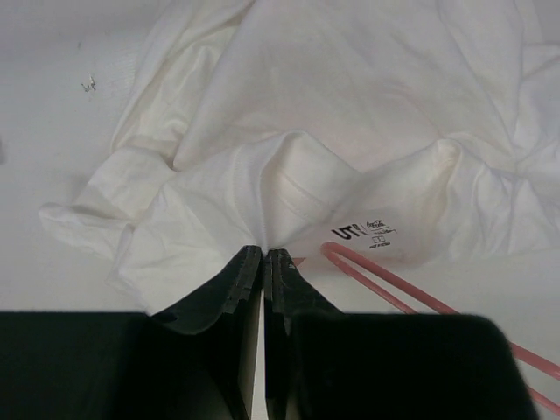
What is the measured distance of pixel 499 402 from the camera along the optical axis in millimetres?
29

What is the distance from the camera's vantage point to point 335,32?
0.881ft

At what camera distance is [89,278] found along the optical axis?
0.357m

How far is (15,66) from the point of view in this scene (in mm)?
315

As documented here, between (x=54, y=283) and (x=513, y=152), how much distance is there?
46.4cm

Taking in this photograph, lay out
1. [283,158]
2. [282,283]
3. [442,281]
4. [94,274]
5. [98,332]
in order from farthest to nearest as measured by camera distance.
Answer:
[94,274]
[442,281]
[283,158]
[282,283]
[98,332]

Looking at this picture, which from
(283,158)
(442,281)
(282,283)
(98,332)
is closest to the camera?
(98,332)

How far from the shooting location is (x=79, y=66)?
0.311 m

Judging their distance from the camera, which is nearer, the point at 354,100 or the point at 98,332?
the point at 98,332

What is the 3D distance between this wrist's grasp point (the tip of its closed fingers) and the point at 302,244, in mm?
54

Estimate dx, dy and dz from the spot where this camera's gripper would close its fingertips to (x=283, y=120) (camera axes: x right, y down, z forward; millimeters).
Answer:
(11, -99, 144)

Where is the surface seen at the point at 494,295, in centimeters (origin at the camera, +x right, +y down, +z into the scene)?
(21.3, 7.8, 32.9)

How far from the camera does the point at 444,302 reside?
33.4cm

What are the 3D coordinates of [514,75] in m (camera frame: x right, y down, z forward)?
(0.188, -0.110, 0.266)

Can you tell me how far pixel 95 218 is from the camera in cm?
30.1

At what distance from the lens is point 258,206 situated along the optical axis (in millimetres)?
182

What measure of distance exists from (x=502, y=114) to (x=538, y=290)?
0.176 meters

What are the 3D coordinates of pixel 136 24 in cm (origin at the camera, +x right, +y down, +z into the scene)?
(-12.5, -16.9, 30.0)

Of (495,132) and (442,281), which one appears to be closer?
(495,132)

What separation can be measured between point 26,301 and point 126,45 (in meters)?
0.289

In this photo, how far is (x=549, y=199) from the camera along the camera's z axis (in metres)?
0.302

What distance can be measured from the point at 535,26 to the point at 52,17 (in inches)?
16.32

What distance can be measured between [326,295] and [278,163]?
0.340 ft

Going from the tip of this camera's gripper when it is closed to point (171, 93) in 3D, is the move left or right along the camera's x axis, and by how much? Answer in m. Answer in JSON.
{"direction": "left", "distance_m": 0.091}

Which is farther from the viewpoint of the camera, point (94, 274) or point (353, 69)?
point (94, 274)

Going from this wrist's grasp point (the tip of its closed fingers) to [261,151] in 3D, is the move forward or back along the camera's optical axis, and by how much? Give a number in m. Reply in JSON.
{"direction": "forward", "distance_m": 0.029}

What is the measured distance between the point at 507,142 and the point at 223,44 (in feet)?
0.844
